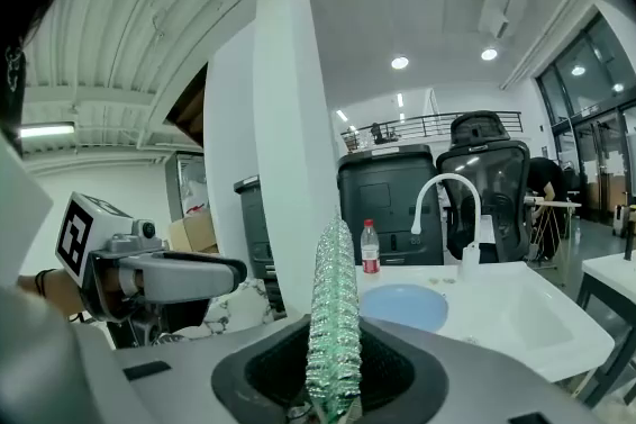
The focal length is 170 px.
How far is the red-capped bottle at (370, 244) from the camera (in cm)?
61.7
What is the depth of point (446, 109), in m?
4.405
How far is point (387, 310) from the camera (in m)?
0.455
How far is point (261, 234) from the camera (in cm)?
108.9
